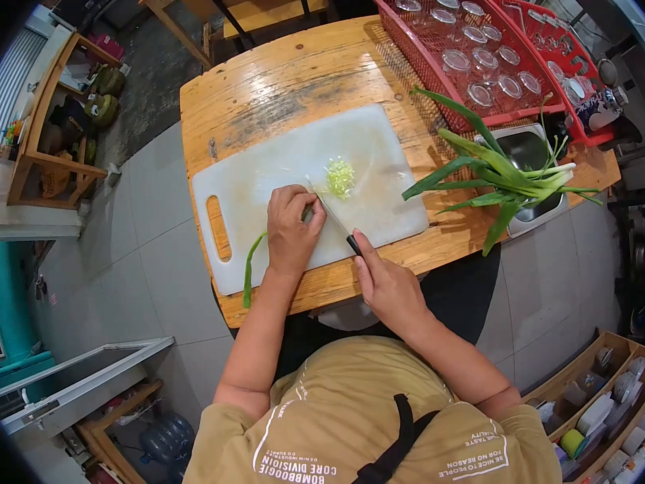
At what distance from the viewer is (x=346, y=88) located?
416mm

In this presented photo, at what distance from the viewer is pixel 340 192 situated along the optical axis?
40.2 centimetres

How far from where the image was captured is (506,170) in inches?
9.80

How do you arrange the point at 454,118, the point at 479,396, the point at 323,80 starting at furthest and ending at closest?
1. the point at 323,80
2. the point at 454,118
3. the point at 479,396

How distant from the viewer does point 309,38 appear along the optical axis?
1.401ft

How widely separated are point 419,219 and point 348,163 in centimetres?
15.1

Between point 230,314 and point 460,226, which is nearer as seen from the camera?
point 460,226

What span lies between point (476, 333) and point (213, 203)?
611mm

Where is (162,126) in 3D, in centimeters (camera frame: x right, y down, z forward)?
(-100.8, -71.0, 118.3)

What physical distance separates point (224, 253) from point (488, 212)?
19.60 inches

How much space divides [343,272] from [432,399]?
0.819 ft

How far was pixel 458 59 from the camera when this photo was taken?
0.31 metres

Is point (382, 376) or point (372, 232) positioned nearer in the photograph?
point (382, 376)

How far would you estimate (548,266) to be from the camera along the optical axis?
2.933 feet

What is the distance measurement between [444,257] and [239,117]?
47.7cm

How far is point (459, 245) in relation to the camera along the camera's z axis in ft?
1.28

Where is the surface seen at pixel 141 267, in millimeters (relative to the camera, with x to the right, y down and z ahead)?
(-1053, 145, 1150)

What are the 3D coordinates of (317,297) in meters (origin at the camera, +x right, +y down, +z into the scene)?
(-0.009, 0.096, 0.425)

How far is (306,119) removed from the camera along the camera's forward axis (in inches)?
16.77

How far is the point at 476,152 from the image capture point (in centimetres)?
28.5

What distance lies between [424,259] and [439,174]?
0.517 feet

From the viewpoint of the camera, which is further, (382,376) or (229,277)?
(229,277)

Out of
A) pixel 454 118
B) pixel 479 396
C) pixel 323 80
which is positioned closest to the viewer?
pixel 479 396
